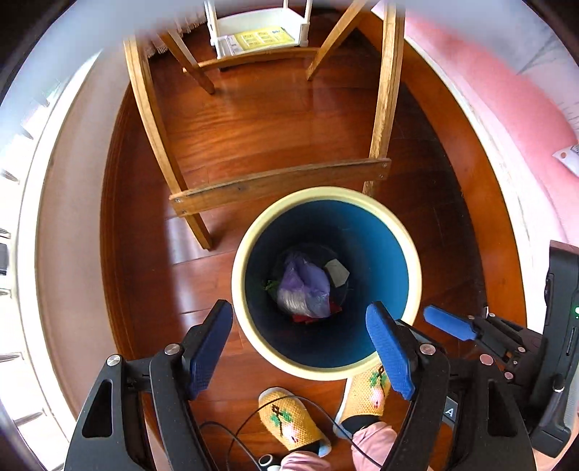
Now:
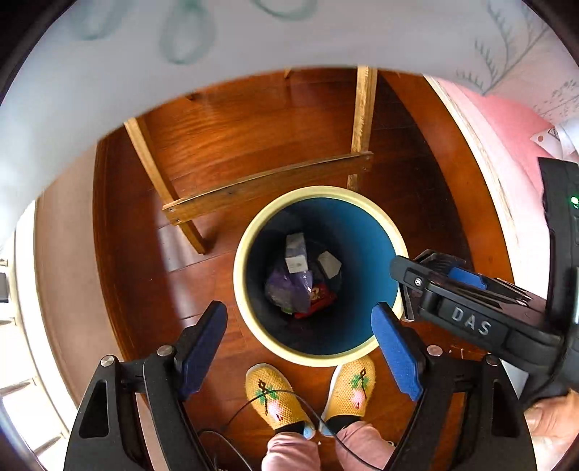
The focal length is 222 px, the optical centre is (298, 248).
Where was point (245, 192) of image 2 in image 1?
[255, 189]
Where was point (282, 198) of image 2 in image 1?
[291, 197]
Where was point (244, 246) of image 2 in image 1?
[246, 246]
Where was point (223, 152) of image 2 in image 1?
[238, 149]
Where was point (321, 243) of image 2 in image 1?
[330, 249]
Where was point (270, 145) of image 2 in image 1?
[286, 146]
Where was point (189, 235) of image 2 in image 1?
[194, 228]
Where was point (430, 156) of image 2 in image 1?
[448, 170]
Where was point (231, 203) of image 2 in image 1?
[240, 200]
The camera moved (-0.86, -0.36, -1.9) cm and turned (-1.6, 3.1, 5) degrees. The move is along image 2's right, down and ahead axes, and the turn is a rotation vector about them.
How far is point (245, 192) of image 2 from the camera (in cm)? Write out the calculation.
Match in image 1: (255, 189)
Lens distortion: small
With the camera's turn undone = (255, 189) rotated by (1.6, -3.1, -5) degrees = (237, 186)
Disparity in x = 237 - 245 = -8 px, too small to triangulate
Depth by eye ~ 38.3 cm
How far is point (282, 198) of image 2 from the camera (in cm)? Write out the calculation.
Match in image 1: (291, 197)
Lens distortion: small
With the camera's turn undone = (291, 197) rotated by (1.6, -3.1, -5) degrees = (274, 192)
Disparity in x = 274 - 282 = -8 px, too small to triangulate
Depth by eye ~ 28.1 cm
